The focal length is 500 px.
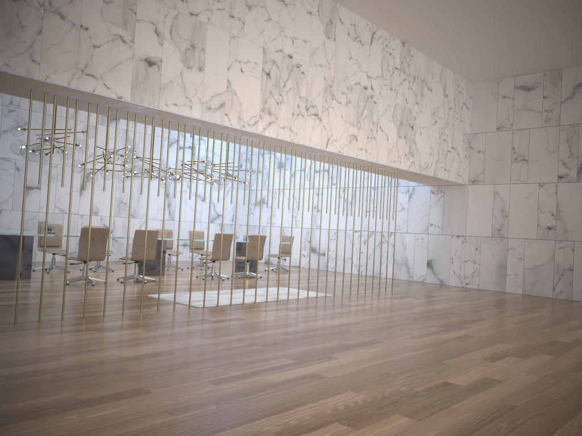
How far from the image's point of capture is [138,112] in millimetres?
6322

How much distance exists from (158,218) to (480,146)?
30.3ft

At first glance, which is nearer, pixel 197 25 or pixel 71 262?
pixel 197 25

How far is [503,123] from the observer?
1181 centimetres

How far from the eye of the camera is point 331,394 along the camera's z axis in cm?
351

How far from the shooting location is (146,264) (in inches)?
425

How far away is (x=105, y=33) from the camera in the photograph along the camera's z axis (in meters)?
5.54

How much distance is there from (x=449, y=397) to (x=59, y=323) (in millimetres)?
3993

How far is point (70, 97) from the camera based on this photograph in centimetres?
575

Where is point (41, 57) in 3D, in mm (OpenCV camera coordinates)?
(-2505, -1620, 5066)

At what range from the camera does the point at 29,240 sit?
9.08 m

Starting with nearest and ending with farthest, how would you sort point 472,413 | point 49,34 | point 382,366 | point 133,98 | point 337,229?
point 472,413
point 382,366
point 49,34
point 133,98
point 337,229

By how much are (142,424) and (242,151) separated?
15.2 m

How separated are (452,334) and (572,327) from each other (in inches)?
88.3

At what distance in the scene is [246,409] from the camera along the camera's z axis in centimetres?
312

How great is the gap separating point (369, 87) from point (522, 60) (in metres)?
3.86

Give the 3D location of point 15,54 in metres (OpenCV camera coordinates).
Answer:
(-2.67, -1.59, 4.89)

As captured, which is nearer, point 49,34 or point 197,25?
point 49,34

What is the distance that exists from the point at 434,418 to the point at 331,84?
6318 mm

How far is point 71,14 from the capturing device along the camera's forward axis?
208 inches

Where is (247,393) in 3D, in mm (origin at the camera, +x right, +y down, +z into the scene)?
(-295, 1194, 3423)

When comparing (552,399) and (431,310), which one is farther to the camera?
(431,310)

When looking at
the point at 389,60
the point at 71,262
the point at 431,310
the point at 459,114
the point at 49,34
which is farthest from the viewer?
the point at 71,262
